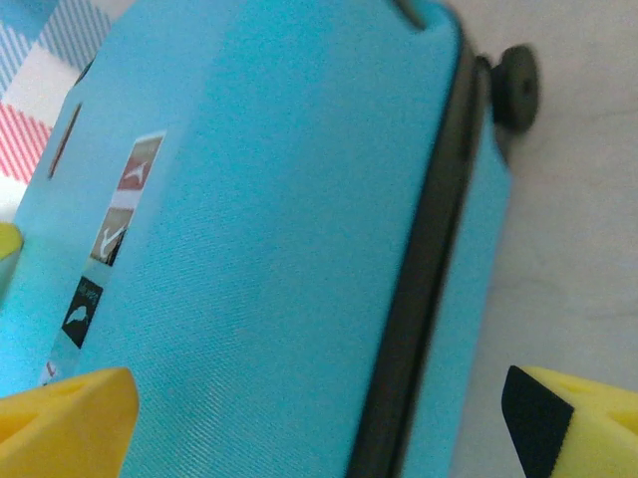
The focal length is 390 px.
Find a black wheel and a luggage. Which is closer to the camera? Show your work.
Black wheel: pixel (514, 75), depth ≈ 24.8 cm
Luggage: pixel (260, 214), depth ≈ 12.0 cm
Comparison: 12.0 < 24.8
Answer: luggage
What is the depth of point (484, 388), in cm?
24.2
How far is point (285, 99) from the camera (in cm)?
12.7
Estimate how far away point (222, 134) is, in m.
0.125
